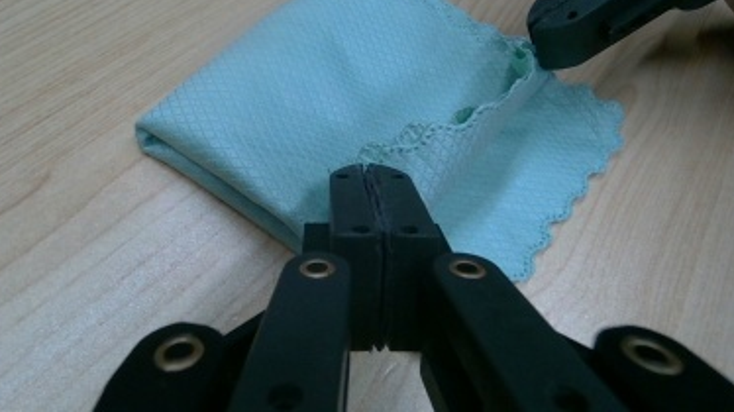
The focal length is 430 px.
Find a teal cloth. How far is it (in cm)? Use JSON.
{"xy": [367, 77], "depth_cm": 14.9}
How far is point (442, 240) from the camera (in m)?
0.078
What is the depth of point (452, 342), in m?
0.061
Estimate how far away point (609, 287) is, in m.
0.132
